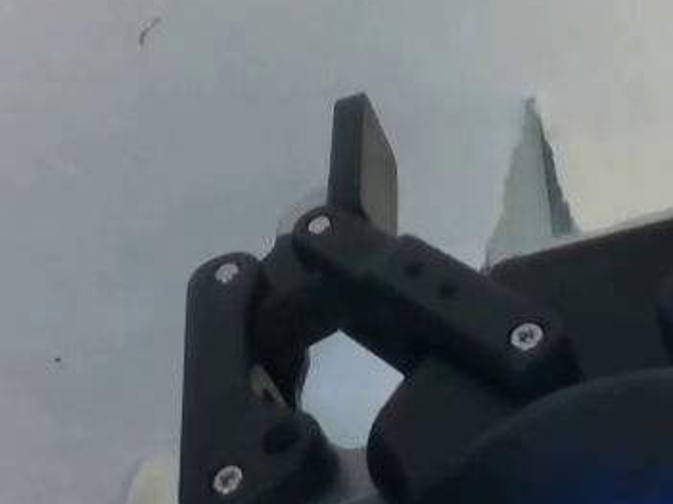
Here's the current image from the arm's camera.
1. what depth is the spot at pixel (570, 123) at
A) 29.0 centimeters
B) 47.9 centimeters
B
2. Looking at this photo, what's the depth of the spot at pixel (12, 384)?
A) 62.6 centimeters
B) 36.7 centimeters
A
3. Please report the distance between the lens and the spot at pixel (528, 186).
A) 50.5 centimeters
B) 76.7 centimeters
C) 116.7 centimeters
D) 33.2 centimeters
A
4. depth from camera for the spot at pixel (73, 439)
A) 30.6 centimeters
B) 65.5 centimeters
B
